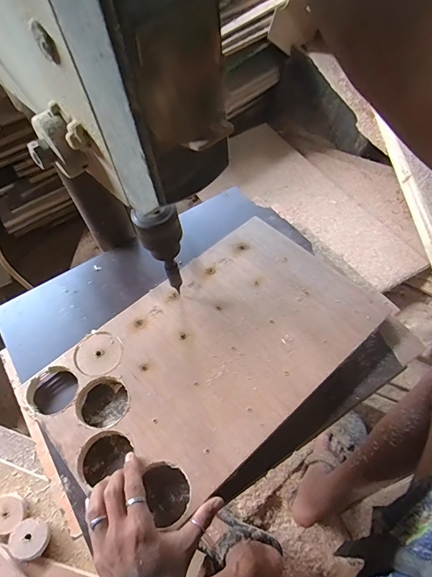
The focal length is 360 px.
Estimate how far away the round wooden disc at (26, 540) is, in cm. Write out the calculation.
Edge pixels: (29, 517), (29, 562)
Actual size ≈ 7.7 cm
Apparent size = 562 - 517 = 45 px
Depth = focal length * actual size / apparent size = 360 * 7.7 / 45 = 61.6 cm
